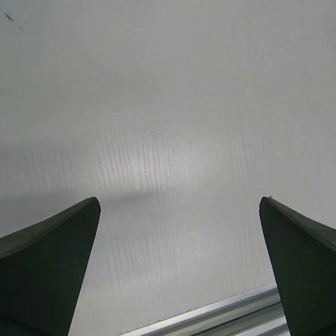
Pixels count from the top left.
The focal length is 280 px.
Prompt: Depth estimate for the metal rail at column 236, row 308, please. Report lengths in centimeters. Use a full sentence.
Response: From the viewpoint of this photo, the metal rail at column 236, row 308 is 28.4 centimetres away.

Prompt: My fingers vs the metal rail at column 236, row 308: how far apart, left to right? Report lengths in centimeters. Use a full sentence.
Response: Taken left-right from the claw, the metal rail at column 236, row 308 is located 5.8 centimetres right.

